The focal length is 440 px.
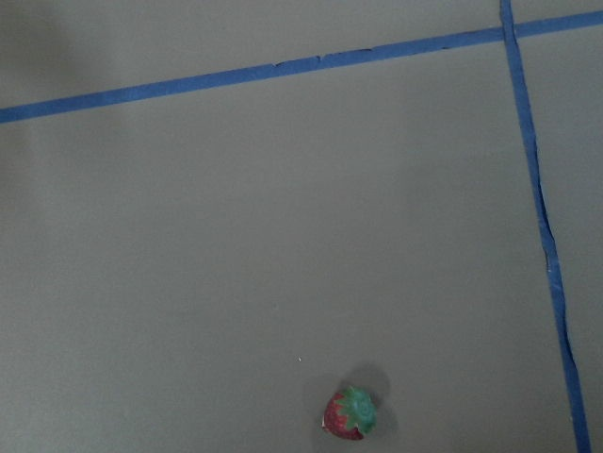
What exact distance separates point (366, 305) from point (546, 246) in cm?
13.1

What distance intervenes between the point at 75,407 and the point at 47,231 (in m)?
0.118

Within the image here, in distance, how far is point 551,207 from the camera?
11.88 inches

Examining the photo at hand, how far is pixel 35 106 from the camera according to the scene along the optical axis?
0.955 feet

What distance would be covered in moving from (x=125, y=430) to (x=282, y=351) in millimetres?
116

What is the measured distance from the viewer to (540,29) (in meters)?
0.303

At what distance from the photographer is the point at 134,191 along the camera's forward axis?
292mm

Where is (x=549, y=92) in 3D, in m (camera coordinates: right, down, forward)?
(0.172, -0.095, 0.303)

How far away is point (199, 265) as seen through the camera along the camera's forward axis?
0.293 meters

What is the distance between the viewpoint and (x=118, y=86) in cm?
29.3

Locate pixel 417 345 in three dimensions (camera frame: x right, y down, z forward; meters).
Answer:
(0.079, 0.079, 0.297)

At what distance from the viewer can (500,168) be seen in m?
0.301

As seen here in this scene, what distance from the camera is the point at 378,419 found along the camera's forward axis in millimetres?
295

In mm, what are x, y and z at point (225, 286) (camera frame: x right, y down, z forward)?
(-51, 38, 293)

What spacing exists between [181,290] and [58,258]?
83mm

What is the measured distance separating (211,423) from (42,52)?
0.892 ft

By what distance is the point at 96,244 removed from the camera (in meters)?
0.291

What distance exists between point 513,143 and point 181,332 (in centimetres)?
26.0
